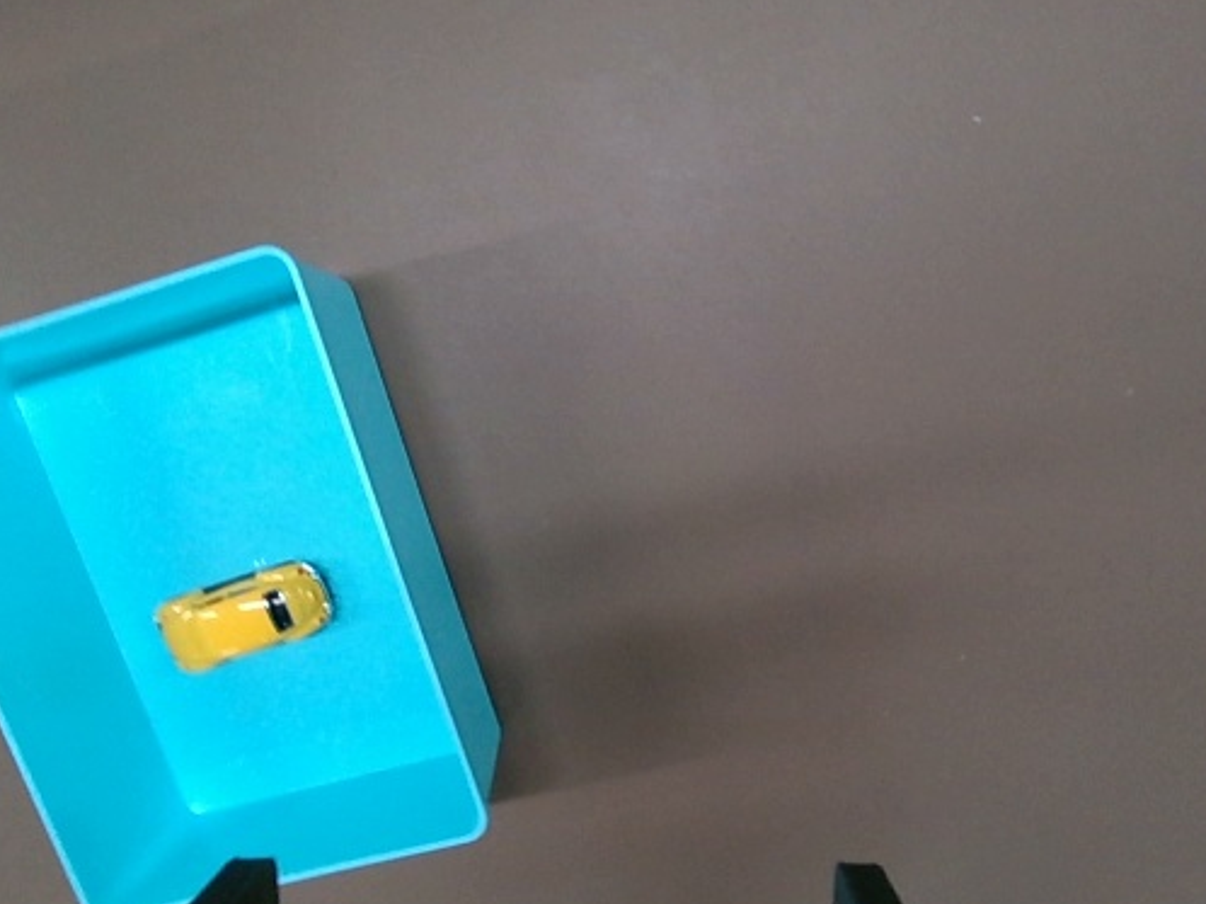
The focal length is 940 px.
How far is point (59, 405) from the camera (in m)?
0.562
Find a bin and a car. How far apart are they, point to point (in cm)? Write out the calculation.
Bin: at (408, 539), depth ~ 50.3 cm
Car: at (245, 621), depth ~ 54.5 cm
Difference across the image ~ 11.5 cm
Depth difference = 54.5 - 50.3 = 4.2 cm
Total distance = sqrt(difference across the image**2 + depth difference**2) = sqrt(11.5**2 + 4.2**2) = 12.2 cm
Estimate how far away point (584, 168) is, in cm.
51.8
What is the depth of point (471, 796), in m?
0.541
